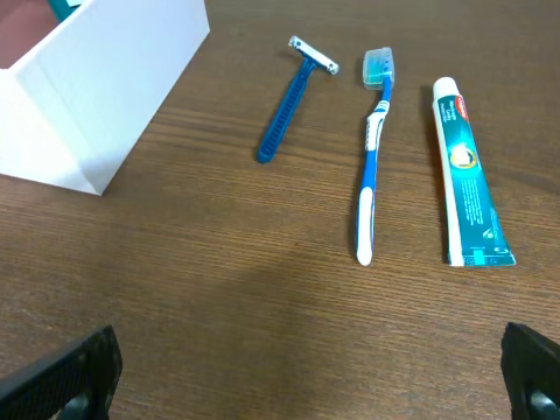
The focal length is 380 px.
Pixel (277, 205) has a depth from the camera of 23.7cm.
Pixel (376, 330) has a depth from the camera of 19.1cm.
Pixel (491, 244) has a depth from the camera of 20.2cm.
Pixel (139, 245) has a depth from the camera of 22.6cm.
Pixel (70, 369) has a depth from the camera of 7.9cm.
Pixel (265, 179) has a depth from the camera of 24.9cm.
